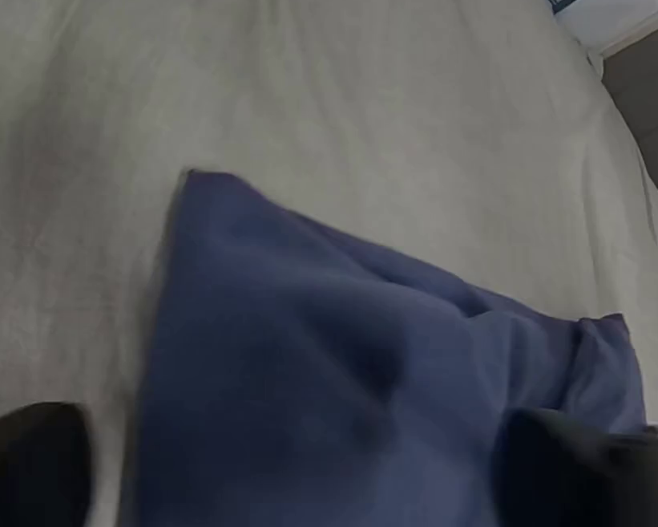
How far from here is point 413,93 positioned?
270 millimetres

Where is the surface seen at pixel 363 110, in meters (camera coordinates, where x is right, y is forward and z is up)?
(0.018, 0.226, 0.078)

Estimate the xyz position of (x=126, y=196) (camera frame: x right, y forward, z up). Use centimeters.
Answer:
(-6.2, 12.9, 1.9)

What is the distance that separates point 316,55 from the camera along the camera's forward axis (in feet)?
0.69

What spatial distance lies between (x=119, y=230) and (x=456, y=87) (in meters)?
0.28

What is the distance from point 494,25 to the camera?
46.4cm

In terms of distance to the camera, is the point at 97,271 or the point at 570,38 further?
the point at 570,38

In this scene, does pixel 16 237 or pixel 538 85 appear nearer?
pixel 16 237

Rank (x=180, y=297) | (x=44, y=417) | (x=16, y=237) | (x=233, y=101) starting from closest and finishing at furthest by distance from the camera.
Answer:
(x=44, y=417)
(x=16, y=237)
(x=180, y=297)
(x=233, y=101)

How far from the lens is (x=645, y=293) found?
24.22 inches

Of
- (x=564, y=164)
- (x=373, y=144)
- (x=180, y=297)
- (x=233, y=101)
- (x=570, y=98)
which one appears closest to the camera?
(x=180, y=297)

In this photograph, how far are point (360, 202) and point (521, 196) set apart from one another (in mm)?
206

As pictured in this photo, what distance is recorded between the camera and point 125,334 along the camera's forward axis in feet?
0.39

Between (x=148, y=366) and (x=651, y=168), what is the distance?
46.21 inches

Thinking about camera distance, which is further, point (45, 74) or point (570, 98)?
point (570, 98)

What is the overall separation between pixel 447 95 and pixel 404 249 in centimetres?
14.7

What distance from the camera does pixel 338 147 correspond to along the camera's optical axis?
20.4cm

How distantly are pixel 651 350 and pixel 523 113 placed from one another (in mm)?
443

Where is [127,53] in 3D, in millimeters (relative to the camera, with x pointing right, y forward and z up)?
(-71, 139, 73)

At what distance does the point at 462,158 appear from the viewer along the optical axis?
0.959 ft

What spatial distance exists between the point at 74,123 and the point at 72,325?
2.43 inches

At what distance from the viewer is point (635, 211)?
27.66 inches

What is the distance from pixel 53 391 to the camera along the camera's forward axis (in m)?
0.10
